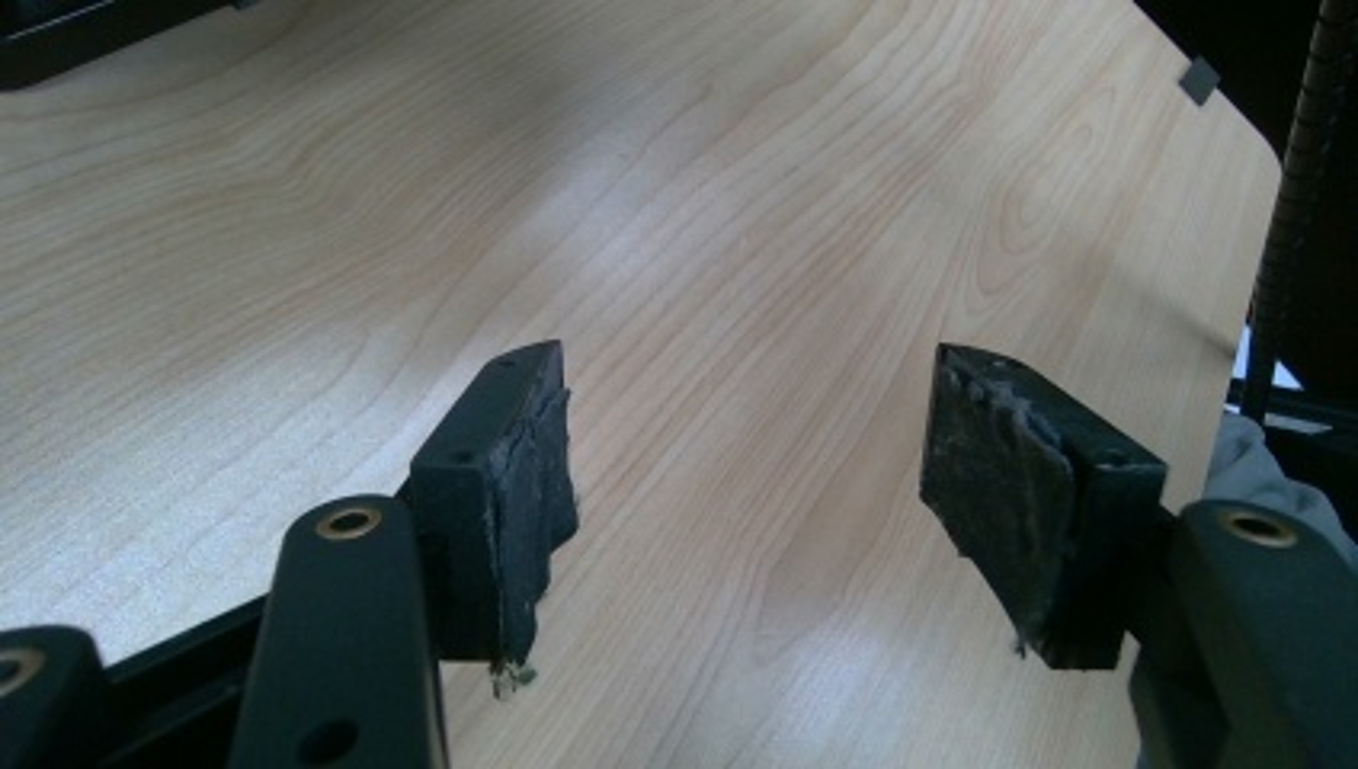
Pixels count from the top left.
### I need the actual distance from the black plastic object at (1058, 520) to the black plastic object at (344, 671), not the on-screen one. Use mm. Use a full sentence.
Going straight from the black plastic object at (1058, 520) to the black plastic object at (344, 671) covers 85mm.

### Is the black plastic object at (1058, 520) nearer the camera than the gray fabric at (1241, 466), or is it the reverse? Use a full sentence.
Comparing the black plastic object at (1058, 520) with the gray fabric at (1241, 466), the nearer to the camera is the black plastic object.

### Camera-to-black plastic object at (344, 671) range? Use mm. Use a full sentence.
The black plastic object at (344, 671) is at a depth of 64mm.

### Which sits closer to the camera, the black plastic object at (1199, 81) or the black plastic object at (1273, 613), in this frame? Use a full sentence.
Comparing the black plastic object at (1199, 81) with the black plastic object at (1273, 613), the nearer to the camera is the black plastic object at (1273, 613).

